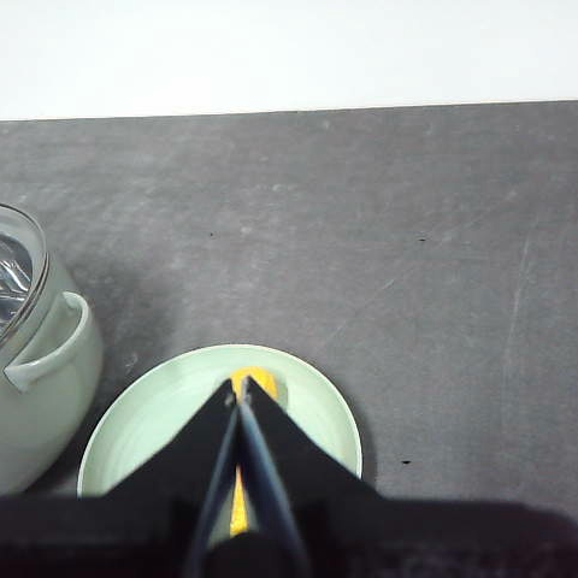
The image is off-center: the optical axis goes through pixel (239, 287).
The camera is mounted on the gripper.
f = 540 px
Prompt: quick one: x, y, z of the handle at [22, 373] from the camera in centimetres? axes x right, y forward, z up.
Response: -13.7, 34.3, -5.5

